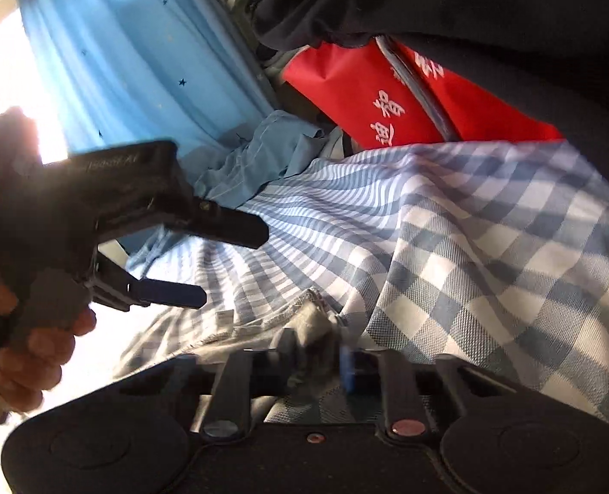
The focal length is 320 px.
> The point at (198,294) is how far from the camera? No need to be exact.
The estimated depth of the point at (198,294) from the camera is 23 cm.
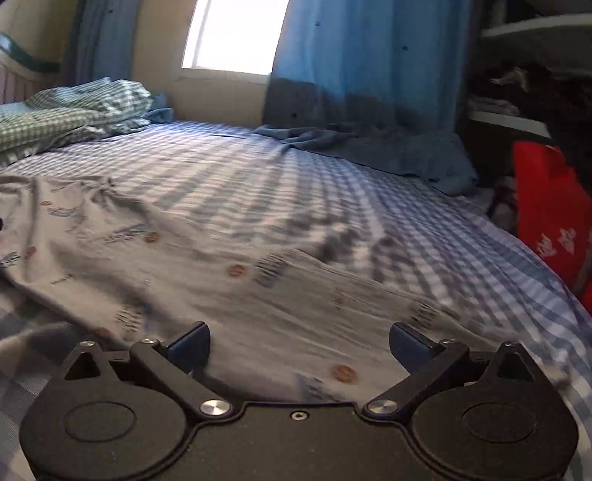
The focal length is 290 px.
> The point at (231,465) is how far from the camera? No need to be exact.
The estimated depth of the point at (231,465) from the camera is 4 cm.
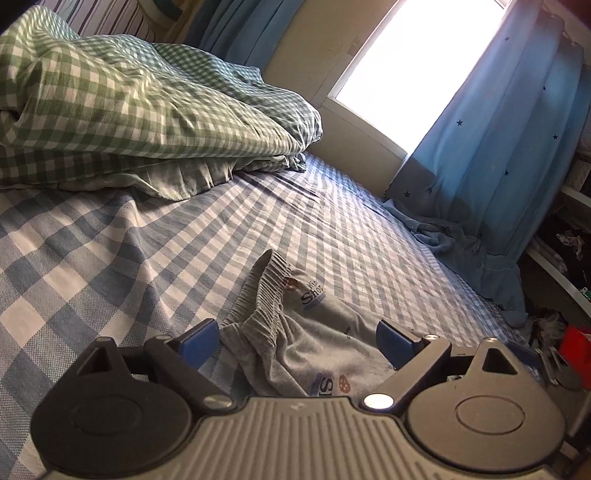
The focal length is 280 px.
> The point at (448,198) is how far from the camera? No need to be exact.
The estimated depth of the point at (448,198) from the camera is 127 cm.
